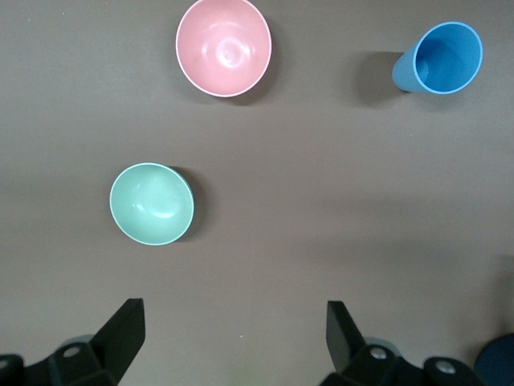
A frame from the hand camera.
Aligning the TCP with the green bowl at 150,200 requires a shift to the left.
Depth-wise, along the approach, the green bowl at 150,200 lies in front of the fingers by 0.381 m.
